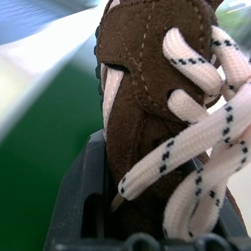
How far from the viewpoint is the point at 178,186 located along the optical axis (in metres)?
0.063

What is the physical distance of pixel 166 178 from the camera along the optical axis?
0.202ft

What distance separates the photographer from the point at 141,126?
63mm

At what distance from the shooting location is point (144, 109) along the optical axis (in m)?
0.063

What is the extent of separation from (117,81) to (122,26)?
19 millimetres

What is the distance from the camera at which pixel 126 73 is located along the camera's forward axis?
0.221ft

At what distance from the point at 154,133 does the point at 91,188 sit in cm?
2.5

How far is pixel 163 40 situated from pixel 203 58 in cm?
1.3

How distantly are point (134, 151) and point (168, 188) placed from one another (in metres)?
0.015

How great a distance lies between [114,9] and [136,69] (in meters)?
0.028

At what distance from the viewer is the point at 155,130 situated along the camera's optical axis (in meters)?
0.063

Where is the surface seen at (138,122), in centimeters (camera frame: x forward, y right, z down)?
(6.3, 0.4, -0.1)

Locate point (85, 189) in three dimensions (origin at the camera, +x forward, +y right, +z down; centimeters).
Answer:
(5.8, -1.1, 1.8)

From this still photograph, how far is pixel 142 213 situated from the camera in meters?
0.063

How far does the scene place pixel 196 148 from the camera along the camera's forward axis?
0.178 ft

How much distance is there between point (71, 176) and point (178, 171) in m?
0.032

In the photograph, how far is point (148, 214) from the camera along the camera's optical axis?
63 millimetres

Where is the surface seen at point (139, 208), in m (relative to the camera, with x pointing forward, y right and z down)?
(0.063, 0.004, 0.025)
